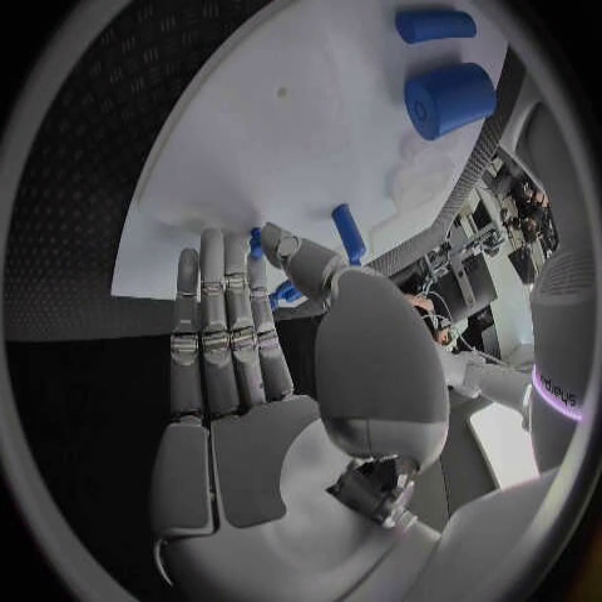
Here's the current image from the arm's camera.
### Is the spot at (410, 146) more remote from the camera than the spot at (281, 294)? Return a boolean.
false

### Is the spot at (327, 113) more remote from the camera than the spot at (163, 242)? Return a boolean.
false

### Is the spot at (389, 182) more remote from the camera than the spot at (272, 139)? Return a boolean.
true

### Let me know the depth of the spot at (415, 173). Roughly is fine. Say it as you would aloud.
one hundred twenty-five millimetres

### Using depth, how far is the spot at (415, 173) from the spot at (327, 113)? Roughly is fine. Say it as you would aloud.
one hundred twenty-two millimetres

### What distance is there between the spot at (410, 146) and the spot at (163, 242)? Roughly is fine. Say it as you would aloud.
one hundred ninety-three millimetres

